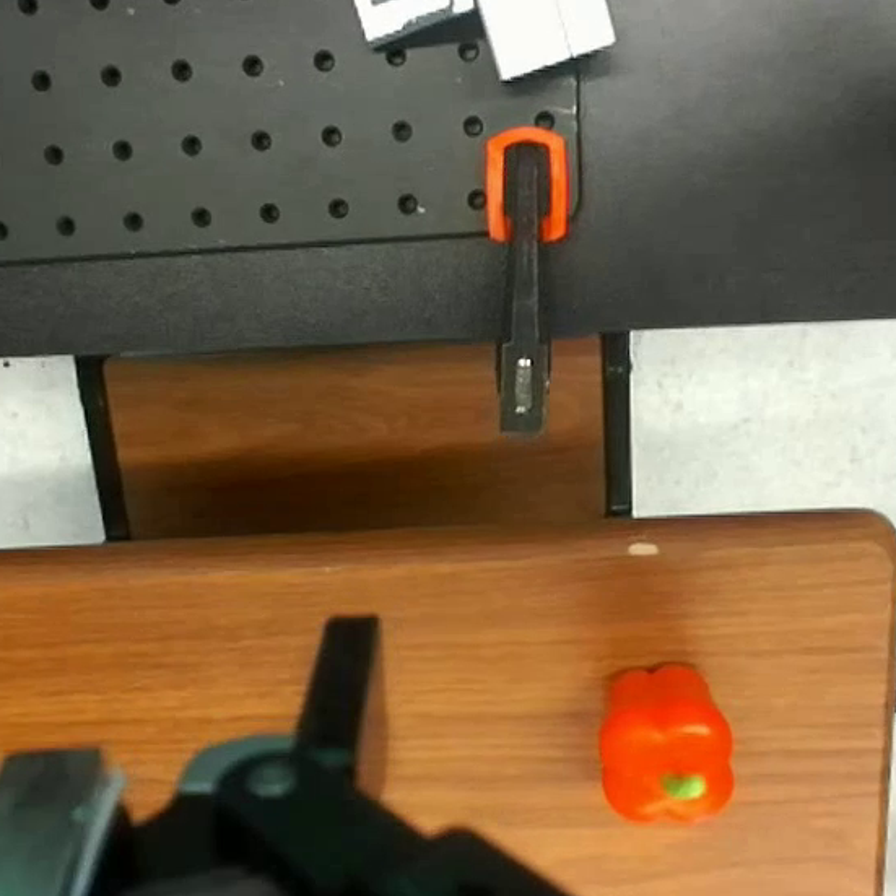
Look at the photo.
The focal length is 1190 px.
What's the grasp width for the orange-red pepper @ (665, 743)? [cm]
4.8
